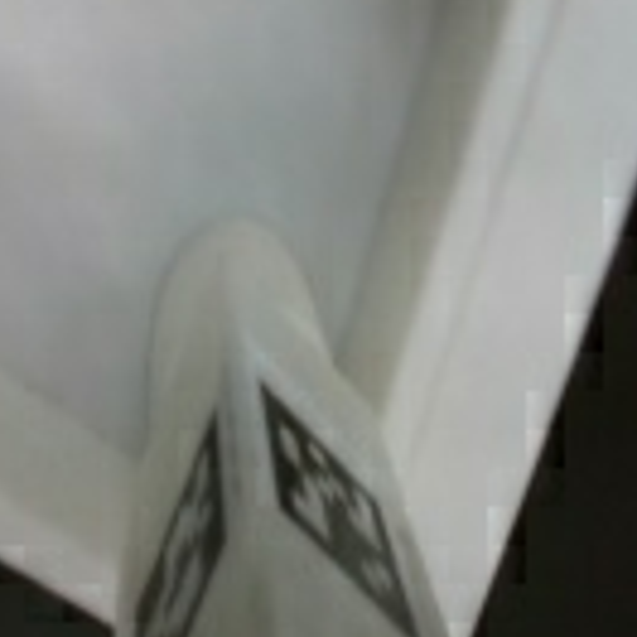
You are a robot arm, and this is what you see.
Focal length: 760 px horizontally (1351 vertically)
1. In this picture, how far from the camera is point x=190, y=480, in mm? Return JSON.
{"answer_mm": 99}
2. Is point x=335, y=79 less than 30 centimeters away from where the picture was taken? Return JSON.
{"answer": true}
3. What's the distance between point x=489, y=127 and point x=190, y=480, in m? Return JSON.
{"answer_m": 0.058}
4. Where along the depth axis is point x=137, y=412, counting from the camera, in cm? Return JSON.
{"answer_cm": 14.9}
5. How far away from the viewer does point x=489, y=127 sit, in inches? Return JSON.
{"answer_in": 4.9}
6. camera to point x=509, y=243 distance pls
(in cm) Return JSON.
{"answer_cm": 12.8}
